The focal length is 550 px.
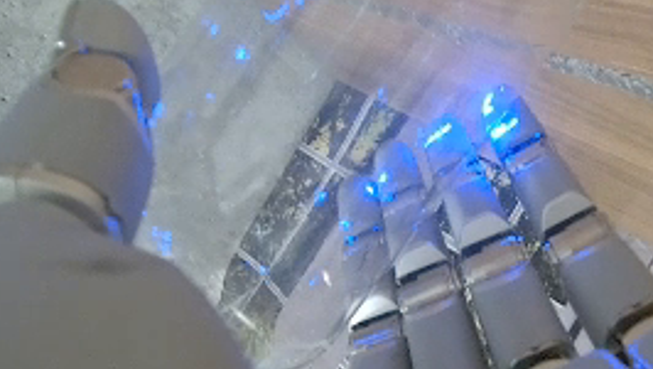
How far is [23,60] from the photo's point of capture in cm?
81.6

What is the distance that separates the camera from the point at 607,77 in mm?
294

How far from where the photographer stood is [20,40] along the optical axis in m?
0.809

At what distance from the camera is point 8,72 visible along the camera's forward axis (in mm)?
811

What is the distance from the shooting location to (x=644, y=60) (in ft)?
0.837

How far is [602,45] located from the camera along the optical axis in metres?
0.274

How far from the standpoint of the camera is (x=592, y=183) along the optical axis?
45.4cm

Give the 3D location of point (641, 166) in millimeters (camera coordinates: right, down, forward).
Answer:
(219, -13, 350)

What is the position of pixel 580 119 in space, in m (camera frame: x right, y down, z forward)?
(0.179, -0.042, 0.366)

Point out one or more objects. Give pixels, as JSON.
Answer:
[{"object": "clear spray bottle", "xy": [403, 30]}]

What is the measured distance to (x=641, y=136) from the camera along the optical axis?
0.318 m

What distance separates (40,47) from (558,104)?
687 millimetres
